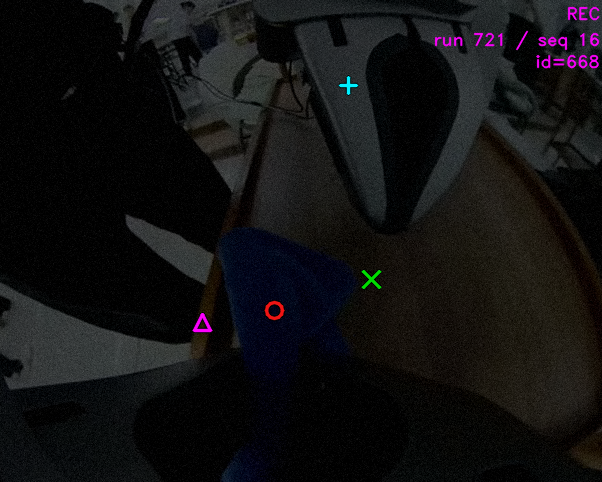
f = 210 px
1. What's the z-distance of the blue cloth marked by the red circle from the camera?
Around 92 mm.
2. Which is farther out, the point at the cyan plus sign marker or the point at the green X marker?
The point at the green X marker.
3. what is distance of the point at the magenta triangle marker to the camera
Around 118 mm.
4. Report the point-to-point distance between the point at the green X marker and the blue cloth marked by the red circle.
Around 73 mm.
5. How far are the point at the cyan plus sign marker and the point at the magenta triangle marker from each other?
Around 149 mm.
